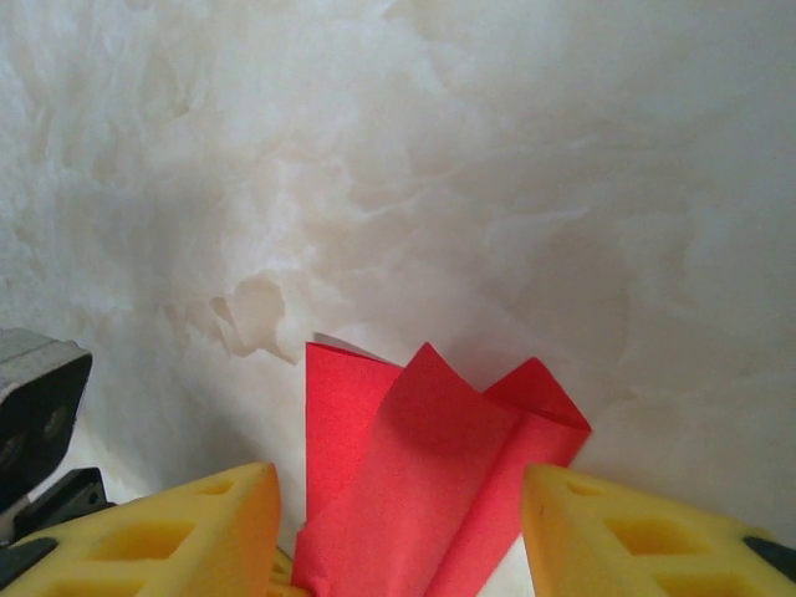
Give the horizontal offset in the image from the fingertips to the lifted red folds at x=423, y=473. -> Right: 0.005 m
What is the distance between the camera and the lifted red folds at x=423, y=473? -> Approx. 0.114 m
